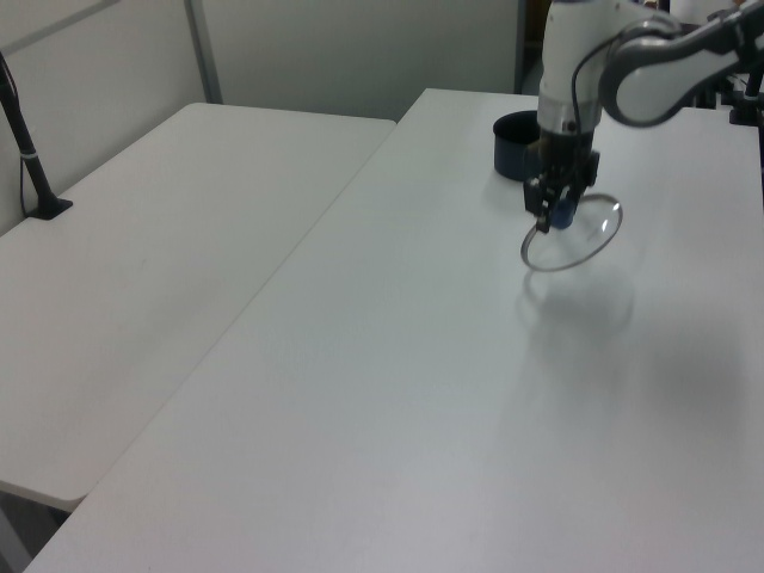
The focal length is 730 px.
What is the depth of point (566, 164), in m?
1.03
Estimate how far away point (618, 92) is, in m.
0.85
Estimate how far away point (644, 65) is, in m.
0.83
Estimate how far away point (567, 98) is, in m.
0.96
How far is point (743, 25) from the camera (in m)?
0.79
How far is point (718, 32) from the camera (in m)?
0.80
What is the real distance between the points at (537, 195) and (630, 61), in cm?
25.5
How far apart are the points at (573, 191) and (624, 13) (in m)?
0.29
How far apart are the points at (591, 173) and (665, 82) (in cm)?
28.8
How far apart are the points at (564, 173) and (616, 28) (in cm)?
22.0
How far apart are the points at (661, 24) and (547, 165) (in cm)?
23.8
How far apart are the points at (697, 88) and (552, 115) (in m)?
0.20
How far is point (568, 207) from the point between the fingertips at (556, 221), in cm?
3.1
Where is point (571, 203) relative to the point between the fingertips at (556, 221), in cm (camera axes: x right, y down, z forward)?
2.2, -2.8, -0.3
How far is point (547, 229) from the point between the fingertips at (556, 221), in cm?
3.7
